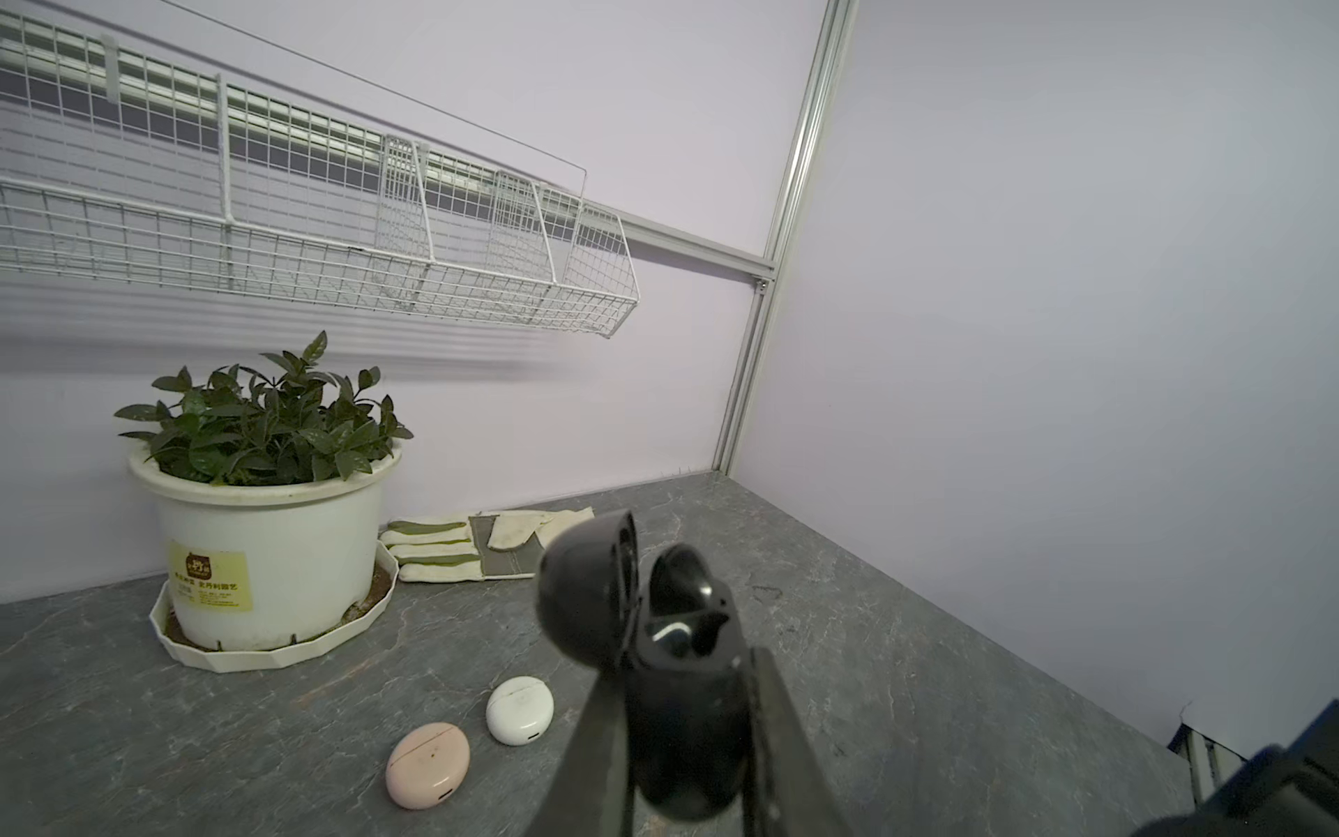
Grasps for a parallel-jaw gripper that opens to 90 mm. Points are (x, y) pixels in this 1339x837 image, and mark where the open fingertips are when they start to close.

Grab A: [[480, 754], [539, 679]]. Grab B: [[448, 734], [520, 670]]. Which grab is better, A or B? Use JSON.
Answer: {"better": "A", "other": "slips"}

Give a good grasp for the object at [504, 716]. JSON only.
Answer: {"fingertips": [[472, 717], [564, 720]]}

